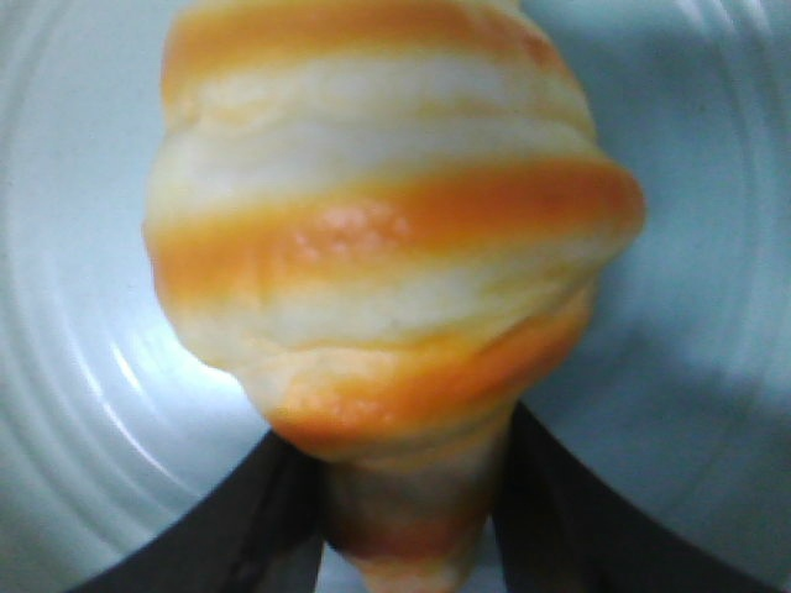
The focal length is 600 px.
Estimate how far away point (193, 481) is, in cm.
12.4
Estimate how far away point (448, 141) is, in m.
0.078
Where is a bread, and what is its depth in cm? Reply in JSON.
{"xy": [391, 210], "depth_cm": 7.4}
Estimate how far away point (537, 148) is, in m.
0.083
